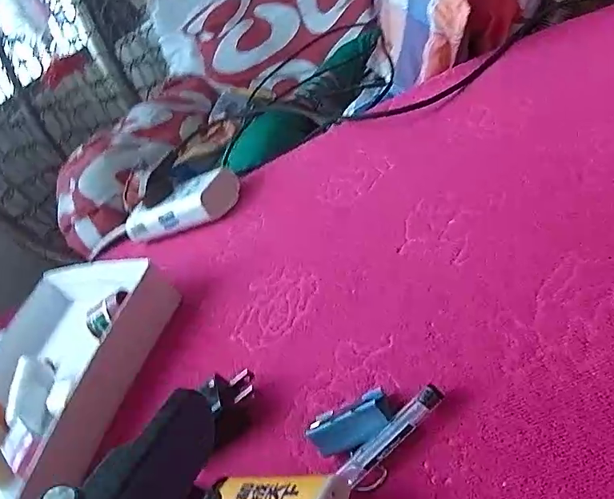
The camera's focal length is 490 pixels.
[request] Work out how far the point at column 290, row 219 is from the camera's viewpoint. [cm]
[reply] Around 36.4 cm
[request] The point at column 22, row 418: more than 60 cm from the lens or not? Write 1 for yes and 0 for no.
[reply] 0
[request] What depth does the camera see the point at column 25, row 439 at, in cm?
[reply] Around 29.6 cm
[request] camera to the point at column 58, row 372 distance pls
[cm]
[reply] Around 41.8 cm
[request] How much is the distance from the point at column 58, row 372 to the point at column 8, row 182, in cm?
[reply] Around 40.2 cm
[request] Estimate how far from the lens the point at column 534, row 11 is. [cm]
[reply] Around 36.2 cm
